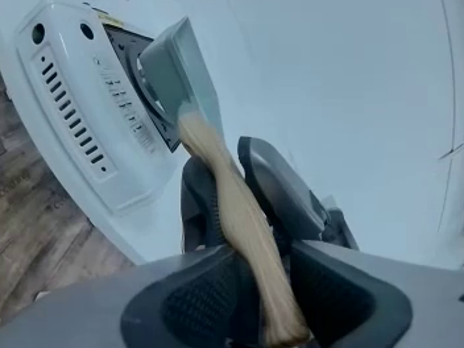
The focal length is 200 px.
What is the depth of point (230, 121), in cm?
81.5
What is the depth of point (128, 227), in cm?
23.8
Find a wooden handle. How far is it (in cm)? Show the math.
Pixel: (245, 227)
Edge pixels: (225, 235), (265, 219)
Span in the image = sqrt((265 - 225)^2 + (235 - 219)^2) = 43 px
Physical span: about 2.3 cm
Distance from the camera = focal length * physical span / span in the image = 200 * 2.3 / 43 = 10.7 cm
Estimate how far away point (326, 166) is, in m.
0.963
